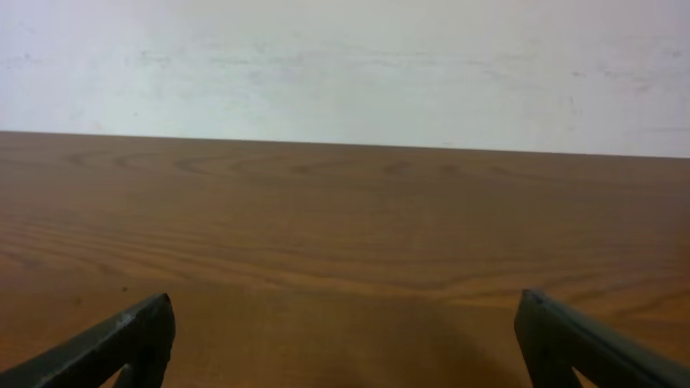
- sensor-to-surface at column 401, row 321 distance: 29.4 cm.
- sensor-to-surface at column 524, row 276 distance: 33.7 cm.
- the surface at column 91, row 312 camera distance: 30.3 cm.
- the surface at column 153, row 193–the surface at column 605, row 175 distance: 64.6 cm.
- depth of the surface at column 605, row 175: 51.0 cm.
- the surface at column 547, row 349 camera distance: 8.2 cm.
